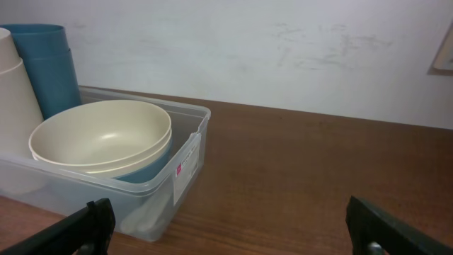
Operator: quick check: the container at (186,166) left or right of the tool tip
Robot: left
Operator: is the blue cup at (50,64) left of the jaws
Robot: Yes.
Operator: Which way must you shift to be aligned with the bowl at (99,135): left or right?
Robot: left
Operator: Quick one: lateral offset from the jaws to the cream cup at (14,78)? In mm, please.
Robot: 239 left
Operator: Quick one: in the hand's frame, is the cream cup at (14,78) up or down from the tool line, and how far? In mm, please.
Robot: 13 up
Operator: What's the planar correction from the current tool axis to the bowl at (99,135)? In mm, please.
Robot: 207 left, 98 down
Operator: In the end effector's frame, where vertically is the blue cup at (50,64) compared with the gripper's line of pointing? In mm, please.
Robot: 20 up
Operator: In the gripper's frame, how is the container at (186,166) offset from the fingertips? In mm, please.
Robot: 48 left, 91 down, 165 forward
